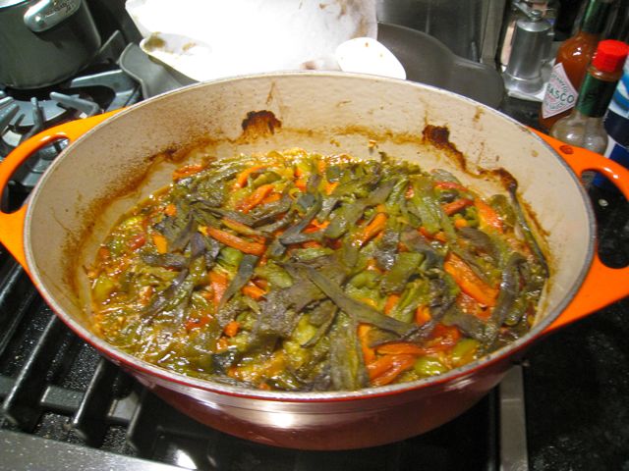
**Question:** Is it the case that the pepper grinder is closer to the camera than the spot at x=72, y=269? True or false?
**Answer:** False

**Question:** Say how far the pepper grinder located at x=528, y=53 is from the spot at x=345, y=240. Answer in centimeters.
**Answer:** Around 31.9 cm

**Question:** distance from camera to the spot at x=345, y=240 in centimeters?
**Answer:** Around 60.5 cm

**Question:** What's the z-distance of the spot at x=345, y=62 from the camera in centimeters?
**Answer:** Around 73.3 cm

**Question:** Distance of the spot at x=473, y=340 from camera < 120 cm? True or false?
**Answer:** True

